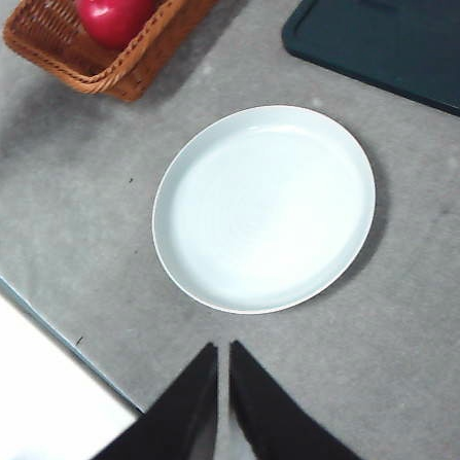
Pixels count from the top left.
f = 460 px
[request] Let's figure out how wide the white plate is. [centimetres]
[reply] Roughly 18.4cm
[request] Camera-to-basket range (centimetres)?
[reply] Roughly 53.2cm
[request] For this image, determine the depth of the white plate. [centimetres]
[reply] Roughly 39.1cm
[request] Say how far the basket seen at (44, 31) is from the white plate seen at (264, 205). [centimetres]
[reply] Roughly 34.8cm
